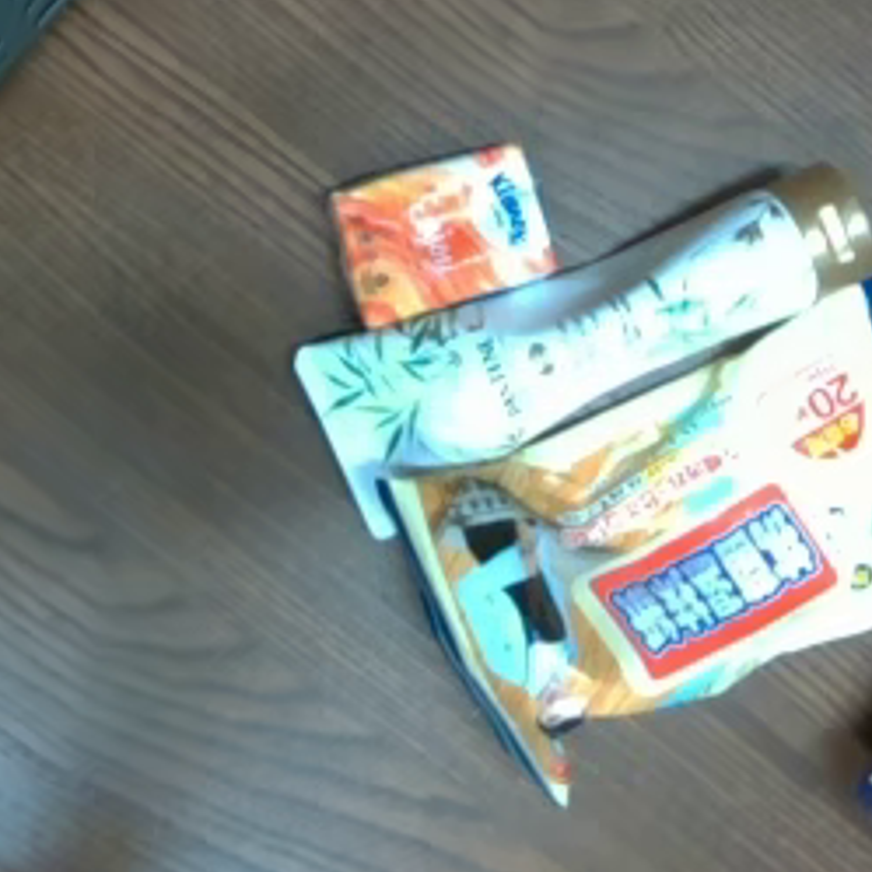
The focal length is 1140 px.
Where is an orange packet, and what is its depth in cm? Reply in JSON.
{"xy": [443, 225], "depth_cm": 41.6}
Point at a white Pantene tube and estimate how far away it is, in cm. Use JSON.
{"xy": [443, 386], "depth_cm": 41.1}
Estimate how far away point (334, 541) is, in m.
0.439
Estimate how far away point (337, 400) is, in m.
0.423
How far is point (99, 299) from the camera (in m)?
0.433
